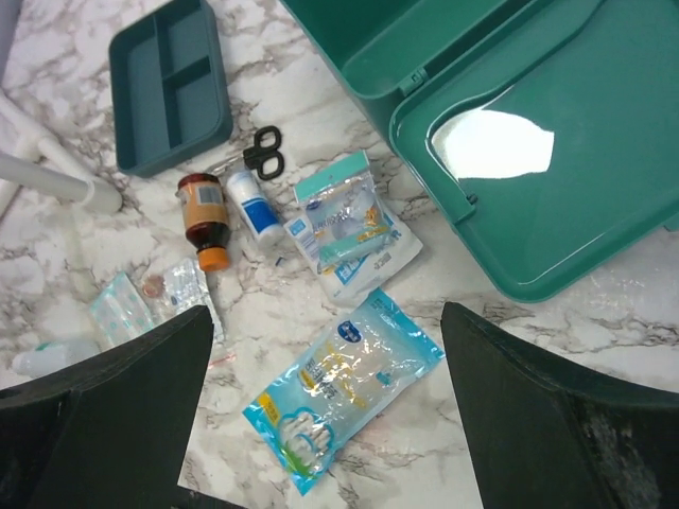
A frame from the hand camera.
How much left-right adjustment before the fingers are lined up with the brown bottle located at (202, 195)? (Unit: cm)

Left 13.7 centimetres.

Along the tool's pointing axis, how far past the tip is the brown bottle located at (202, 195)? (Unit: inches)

9.6 inches.

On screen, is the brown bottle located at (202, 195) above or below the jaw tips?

Above.

